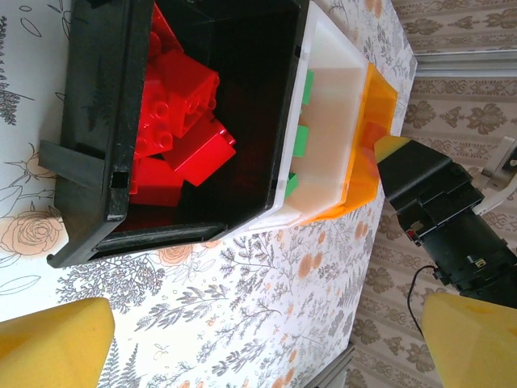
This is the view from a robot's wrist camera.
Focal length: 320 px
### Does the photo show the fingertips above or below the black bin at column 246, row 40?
below

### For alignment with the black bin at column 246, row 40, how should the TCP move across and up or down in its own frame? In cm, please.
1.2 cm left, 7.3 cm up

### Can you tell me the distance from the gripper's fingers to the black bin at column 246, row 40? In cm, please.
18.5 cm

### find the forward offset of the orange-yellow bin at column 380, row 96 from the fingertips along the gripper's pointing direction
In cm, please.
32.5 cm

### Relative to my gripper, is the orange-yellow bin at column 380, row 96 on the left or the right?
right

